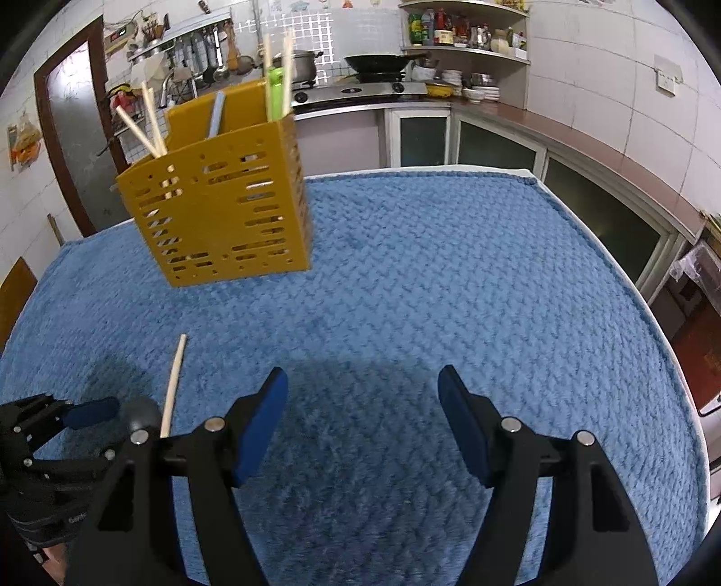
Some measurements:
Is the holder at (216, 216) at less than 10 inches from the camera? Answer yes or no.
yes

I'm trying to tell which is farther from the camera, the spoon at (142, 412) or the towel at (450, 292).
the towel

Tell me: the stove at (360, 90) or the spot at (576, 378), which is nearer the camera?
the spot at (576, 378)

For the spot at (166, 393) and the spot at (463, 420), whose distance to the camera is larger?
the spot at (166, 393)

